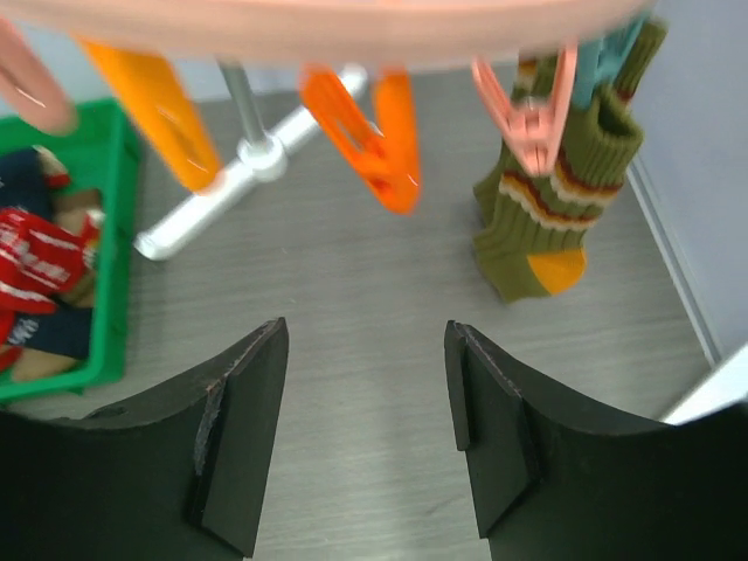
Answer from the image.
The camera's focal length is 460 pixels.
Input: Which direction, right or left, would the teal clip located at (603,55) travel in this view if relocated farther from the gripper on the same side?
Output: Right
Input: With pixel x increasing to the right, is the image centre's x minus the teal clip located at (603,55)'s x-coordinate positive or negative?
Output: Negative
